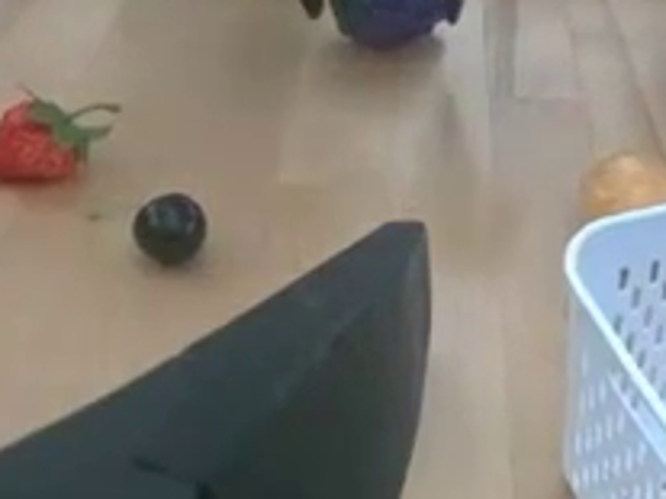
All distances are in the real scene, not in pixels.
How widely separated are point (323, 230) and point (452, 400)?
4.01 inches

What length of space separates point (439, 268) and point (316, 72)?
157 mm

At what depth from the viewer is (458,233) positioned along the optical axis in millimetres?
429

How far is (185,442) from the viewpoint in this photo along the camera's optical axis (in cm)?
6.9

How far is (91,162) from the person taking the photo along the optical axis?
0.467 metres

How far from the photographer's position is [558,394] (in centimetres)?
36.1

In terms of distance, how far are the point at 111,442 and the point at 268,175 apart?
39.2cm

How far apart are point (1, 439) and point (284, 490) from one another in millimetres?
298

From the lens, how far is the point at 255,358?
80 millimetres

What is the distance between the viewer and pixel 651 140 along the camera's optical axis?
483 millimetres

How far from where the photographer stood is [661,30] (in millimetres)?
571

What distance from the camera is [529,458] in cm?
34.0

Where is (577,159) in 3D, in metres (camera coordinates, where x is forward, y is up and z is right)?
(0.471, 0.041, 0.112)

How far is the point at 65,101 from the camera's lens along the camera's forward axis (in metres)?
0.503

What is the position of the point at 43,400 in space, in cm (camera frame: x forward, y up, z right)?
(36.5, -4.6, -8.7)

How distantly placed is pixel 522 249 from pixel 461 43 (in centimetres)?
17.5

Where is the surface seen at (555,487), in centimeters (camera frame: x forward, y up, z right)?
(33.1, -7.5, 7.0)

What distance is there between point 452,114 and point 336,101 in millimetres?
55
